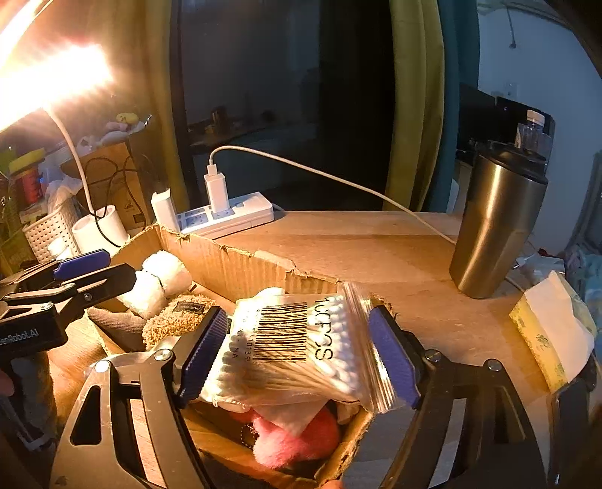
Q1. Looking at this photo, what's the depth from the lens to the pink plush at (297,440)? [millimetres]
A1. 91 millimeters.

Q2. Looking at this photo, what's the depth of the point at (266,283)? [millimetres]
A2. 185 millimeters.

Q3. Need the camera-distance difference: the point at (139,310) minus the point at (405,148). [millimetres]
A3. -509 millimeters.

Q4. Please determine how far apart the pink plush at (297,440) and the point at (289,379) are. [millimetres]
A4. 40 millimeters.

